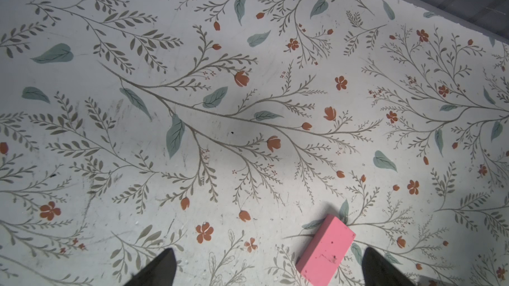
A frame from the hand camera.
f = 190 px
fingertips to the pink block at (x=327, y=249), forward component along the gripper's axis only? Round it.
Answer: 6 cm
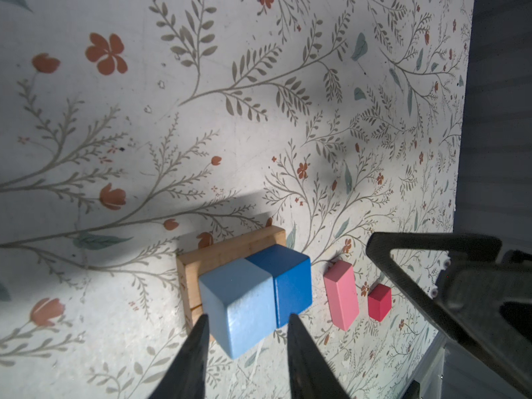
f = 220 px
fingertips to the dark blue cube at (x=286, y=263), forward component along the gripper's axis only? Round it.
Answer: 4 cm
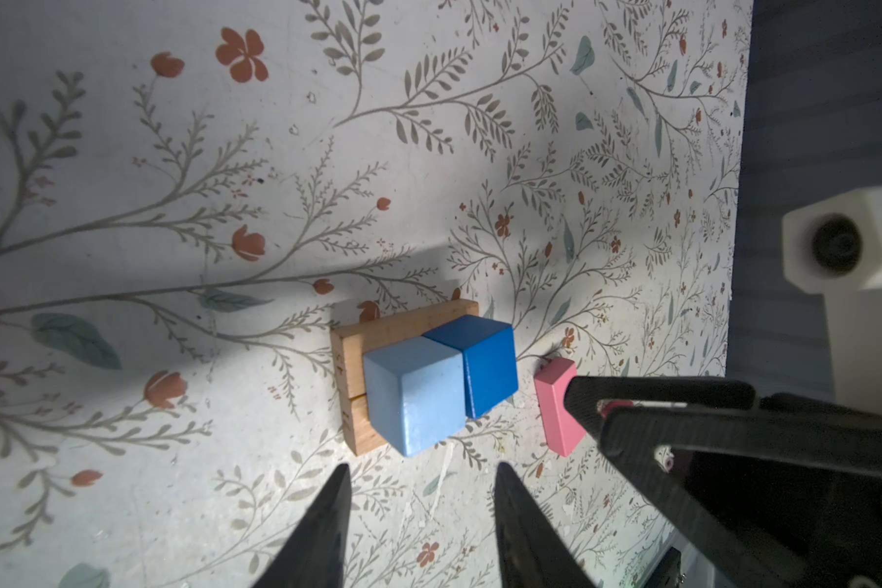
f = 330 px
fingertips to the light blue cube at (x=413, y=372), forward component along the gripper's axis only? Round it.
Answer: 3 cm
